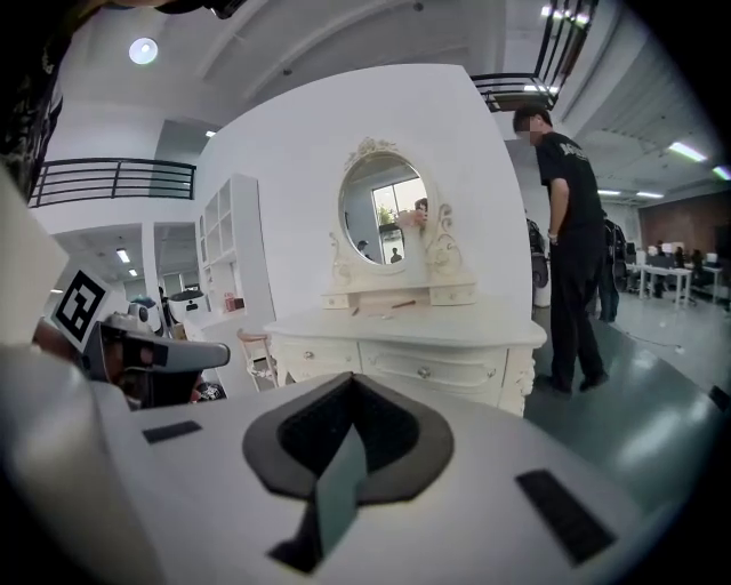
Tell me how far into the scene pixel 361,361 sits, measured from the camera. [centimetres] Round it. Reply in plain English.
Along the camera's viewing axis, pixel 361,361 is 52 cm out.
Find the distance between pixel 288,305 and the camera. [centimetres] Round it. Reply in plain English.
The range from the camera to pixel 288,305 is 126 cm.
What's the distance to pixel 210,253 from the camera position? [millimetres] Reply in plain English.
The distance between the lens and pixel 210,253 is 1376 mm.
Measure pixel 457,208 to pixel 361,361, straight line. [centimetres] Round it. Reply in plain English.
The 3D distance between pixel 457,208 and pixel 361,361 comes to 72 cm.
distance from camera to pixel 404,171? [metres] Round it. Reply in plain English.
Pixel 404,171 appears at a camera distance of 0.71 m.
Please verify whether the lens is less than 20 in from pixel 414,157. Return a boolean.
false
